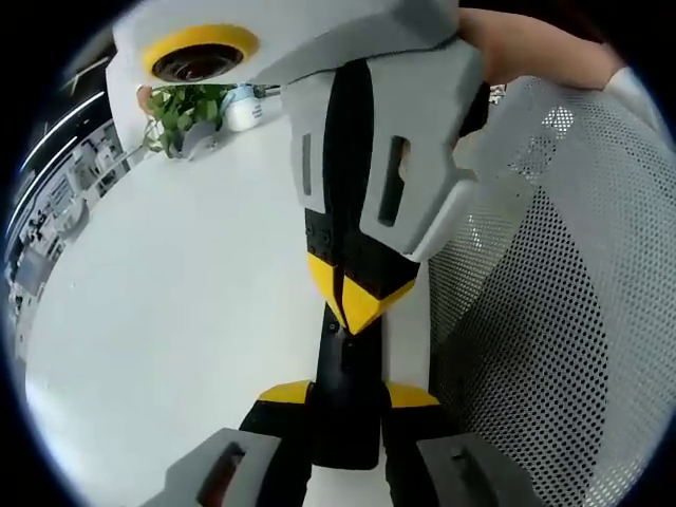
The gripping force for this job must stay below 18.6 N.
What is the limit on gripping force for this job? The gripping force must stay below 18.6 N.
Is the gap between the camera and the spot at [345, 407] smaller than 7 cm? no
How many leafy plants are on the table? One plant
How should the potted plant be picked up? By its pot, keeping it upright
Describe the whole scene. Two grippers with black and yellow tips meet around a dark object over a white table. A mesh basket stands on the right, and a leafy plant sits near a white and blue container at the far side. A person's arm is visible at the upper right, and a cluttered room shows on the left.
